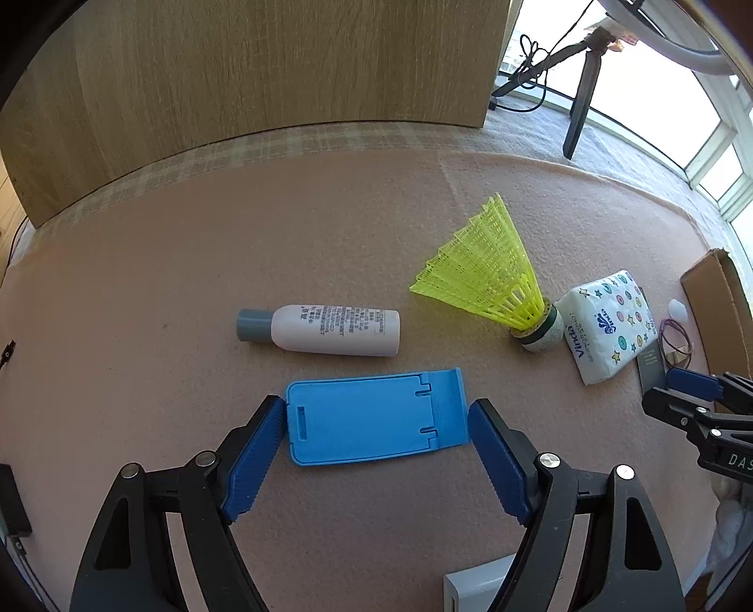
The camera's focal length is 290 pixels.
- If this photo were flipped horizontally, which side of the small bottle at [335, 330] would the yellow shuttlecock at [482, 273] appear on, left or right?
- Left
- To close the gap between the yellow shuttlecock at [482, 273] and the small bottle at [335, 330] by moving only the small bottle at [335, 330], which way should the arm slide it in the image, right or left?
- Right
